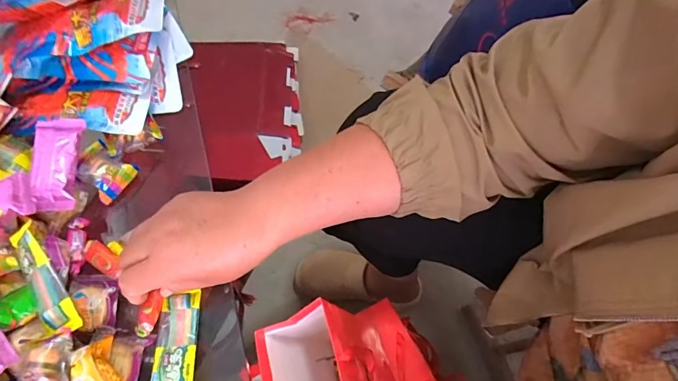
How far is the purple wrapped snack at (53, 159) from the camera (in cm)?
38.1
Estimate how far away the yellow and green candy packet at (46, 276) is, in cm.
32.6
